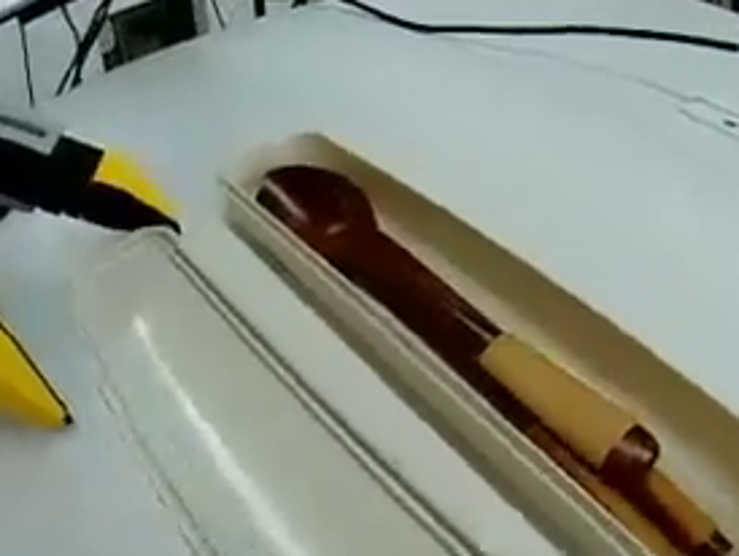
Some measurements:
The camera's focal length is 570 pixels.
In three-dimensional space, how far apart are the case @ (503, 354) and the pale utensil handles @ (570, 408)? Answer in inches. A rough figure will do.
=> Approx. 1 inch
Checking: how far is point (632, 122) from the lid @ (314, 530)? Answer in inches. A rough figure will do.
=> Approx. 12 inches
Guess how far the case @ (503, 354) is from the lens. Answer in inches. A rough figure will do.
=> Approx. 6 inches
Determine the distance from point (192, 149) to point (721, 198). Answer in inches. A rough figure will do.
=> Approx. 12 inches
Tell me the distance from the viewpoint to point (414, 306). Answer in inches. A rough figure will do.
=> Approx. 7 inches
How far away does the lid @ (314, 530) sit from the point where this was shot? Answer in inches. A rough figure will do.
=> Approx. 5 inches
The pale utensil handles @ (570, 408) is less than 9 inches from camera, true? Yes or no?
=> Yes
